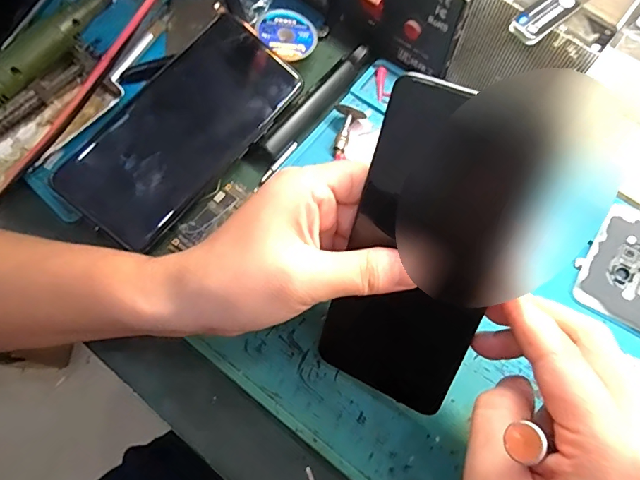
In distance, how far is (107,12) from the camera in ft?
1.114

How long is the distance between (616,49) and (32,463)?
125.4 cm

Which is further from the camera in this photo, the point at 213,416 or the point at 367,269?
the point at 213,416

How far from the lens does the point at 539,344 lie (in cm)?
17.3

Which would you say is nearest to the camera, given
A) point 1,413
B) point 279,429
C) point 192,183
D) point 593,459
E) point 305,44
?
point 593,459

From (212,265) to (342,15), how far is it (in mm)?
241

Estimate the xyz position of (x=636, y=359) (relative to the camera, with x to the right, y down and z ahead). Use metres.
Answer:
(0.195, 0.074, 0.264)

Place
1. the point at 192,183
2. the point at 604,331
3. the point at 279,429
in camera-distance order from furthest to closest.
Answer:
the point at 192,183 > the point at 279,429 > the point at 604,331

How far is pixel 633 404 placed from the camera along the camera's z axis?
160 millimetres

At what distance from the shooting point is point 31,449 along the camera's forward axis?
1012 mm

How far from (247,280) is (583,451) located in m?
0.145

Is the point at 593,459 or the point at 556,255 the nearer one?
the point at 593,459

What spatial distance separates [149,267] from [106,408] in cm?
95.5

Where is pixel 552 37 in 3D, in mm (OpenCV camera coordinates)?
(143, -125, 267)

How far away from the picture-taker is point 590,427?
151 mm

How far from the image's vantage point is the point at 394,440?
25.2 centimetres

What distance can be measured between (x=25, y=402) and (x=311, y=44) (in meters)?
1.061

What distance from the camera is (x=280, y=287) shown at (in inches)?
7.81

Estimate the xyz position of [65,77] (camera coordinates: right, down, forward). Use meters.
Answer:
(-0.181, -0.116, 0.330)

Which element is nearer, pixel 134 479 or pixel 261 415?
pixel 261 415

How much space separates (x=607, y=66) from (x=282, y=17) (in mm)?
248

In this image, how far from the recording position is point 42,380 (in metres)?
1.016

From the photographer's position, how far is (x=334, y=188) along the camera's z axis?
0.708 ft
